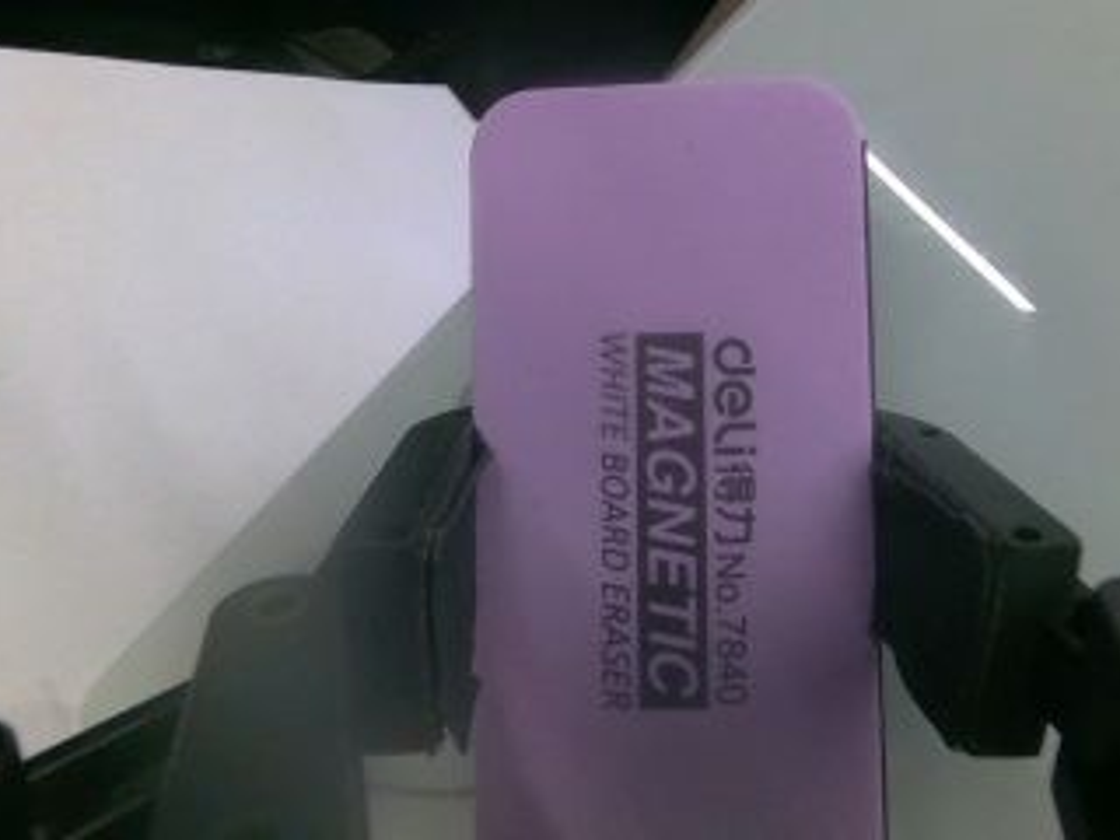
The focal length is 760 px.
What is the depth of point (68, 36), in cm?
117.4
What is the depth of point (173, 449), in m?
0.258
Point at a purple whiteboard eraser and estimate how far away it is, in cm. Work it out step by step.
Location: (677, 726)
Edge pixels: (495, 460), (869, 460)
Size in the image = 869 - 495 = 374 px
True size ≈ 4.0 cm
Depth = focal length · true size / size in the image = 760 · 4.0 / 374 = 8.1 cm
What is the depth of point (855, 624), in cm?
7.9
